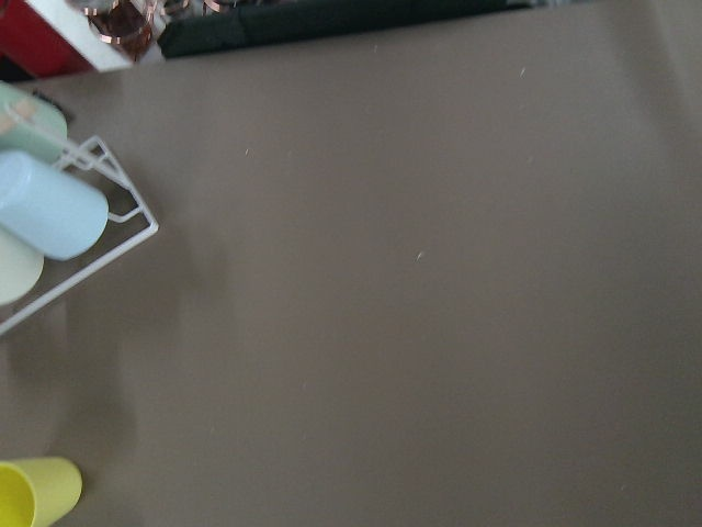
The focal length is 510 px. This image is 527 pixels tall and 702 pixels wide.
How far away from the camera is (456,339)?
49.4 centimetres

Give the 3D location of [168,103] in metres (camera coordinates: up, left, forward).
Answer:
(0.180, 0.204, 0.567)

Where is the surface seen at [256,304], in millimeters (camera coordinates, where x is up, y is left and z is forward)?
(-40, 96, 517)

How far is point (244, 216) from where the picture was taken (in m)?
0.535

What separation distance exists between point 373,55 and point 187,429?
0.437 metres

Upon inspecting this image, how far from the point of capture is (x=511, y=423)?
1.562 feet

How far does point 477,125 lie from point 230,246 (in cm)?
28.7

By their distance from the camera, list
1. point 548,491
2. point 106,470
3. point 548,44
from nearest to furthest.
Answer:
point 548,491 < point 106,470 < point 548,44

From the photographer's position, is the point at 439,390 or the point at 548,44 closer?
the point at 439,390

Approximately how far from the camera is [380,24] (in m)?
0.562

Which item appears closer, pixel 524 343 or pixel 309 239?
pixel 524 343

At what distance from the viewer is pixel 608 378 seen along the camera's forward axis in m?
0.477

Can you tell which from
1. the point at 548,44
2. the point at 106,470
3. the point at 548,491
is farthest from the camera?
the point at 548,44

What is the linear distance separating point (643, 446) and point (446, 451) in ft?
0.583

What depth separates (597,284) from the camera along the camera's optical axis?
49.3 centimetres

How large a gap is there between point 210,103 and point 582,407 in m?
0.493

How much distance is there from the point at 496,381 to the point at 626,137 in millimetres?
281

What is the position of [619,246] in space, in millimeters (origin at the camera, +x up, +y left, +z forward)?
(19, -263, 499)

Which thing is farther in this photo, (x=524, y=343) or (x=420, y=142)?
(x=420, y=142)

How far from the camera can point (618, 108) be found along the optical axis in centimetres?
52.3

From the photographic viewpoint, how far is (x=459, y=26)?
55.5cm

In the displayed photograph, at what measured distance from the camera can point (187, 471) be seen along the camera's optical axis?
492 millimetres

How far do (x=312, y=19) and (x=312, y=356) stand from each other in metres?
0.363
